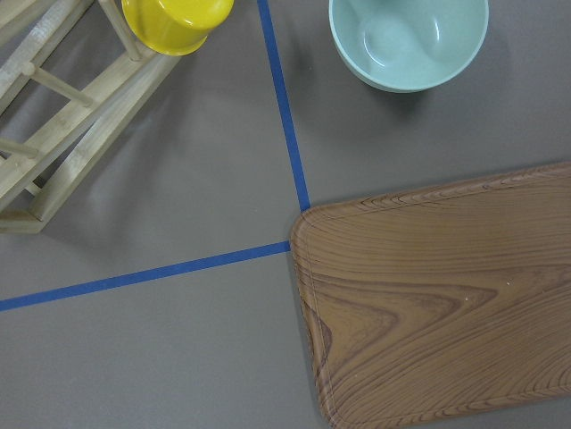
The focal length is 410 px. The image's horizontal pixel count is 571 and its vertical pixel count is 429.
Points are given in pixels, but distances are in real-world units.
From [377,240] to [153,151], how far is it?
0.234 metres

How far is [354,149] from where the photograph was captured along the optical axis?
15.94 inches

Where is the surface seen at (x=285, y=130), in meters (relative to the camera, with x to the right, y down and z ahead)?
(-0.001, -0.084, 0.406)

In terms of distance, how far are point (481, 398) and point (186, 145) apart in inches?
14.55

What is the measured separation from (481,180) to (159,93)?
0.323 m

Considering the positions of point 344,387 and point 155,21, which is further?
point 344,387

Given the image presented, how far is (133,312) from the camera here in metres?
0.402

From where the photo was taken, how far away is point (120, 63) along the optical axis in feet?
1.150

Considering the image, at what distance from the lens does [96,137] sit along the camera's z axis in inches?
15.36

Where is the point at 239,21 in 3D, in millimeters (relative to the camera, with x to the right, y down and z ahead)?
(-46, -192, 408)

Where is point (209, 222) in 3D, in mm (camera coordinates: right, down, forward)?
(-75, 6, 404)

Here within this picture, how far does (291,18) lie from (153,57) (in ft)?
0.462

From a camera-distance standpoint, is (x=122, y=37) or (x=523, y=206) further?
(x=523, y=206)

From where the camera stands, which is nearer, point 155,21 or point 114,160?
point 155,21

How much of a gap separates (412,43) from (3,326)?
484 millimetres

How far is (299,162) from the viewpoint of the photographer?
405 mm

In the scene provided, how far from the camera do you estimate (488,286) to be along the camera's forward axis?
1.283 feet

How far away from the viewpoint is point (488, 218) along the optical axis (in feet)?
1.287

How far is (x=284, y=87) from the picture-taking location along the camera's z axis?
407 millimetres

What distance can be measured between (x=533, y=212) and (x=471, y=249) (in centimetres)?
6.9

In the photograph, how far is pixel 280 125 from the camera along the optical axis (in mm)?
406
